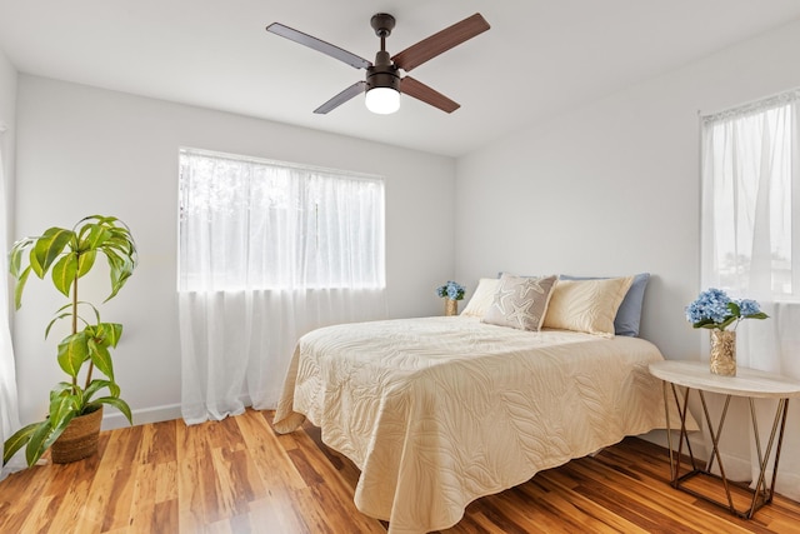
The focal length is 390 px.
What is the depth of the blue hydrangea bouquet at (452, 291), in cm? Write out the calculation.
Endpoints: (436, 290), (465, 290)
Real size ≈ 29.8 cm
Size in pixels = 465 − 436 = 29 px
Depth = focal length × real size / size in pixels = 390 × 29.8 / 29 = 400.8 cm
